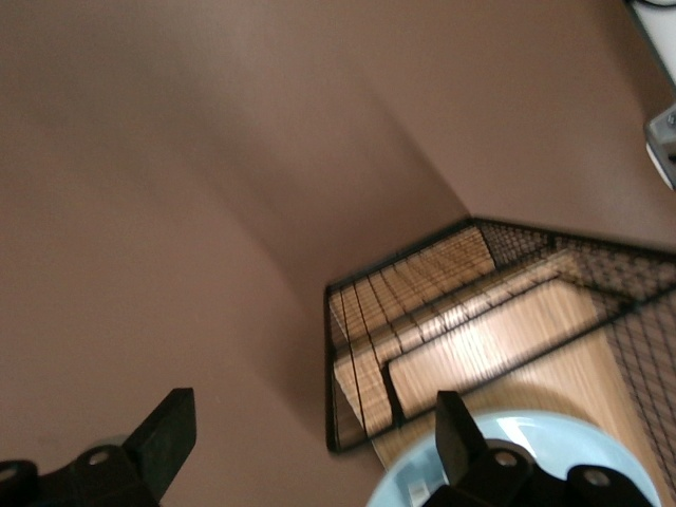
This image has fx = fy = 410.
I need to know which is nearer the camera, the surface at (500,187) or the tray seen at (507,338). The tray seen at (507,338).
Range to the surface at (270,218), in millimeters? 381 mm.
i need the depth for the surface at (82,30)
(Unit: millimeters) 350 mm.
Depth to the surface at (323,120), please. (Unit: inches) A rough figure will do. 15 in.
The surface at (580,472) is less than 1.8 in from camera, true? No.
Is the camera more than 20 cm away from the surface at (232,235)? Yes.
